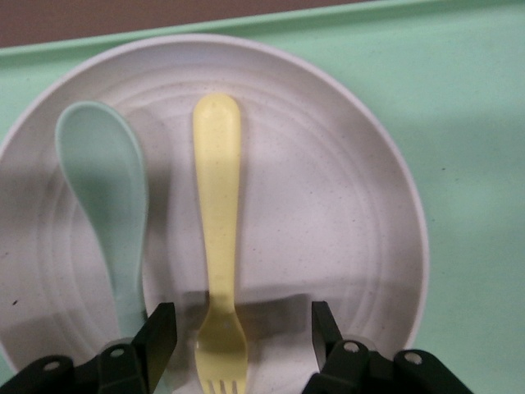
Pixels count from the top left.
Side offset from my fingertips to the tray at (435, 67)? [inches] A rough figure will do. right: 4 inches
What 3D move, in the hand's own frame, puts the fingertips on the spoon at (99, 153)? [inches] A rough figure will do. left: 2 inches, up: 3 inches and back: 0 inches
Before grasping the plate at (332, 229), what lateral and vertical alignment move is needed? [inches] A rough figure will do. right: 2 inches and up: 2 inches
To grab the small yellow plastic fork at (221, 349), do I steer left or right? left
